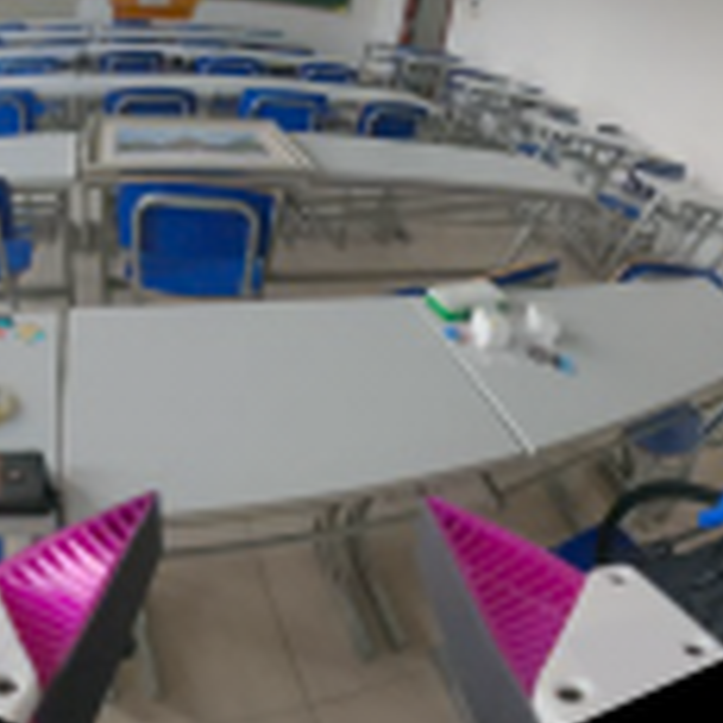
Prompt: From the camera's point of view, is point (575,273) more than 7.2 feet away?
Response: Yep.

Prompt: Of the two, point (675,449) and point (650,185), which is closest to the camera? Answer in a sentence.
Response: Out of point (675,449) and point (650,185), closest to the camera is point (675,449).

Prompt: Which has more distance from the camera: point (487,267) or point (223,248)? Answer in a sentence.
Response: As for point (223,248) and point (487,267), the farther away is point (487,267).

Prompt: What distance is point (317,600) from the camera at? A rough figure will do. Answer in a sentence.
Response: The distance between the camera and point (317,600) comes out to 4 feet.

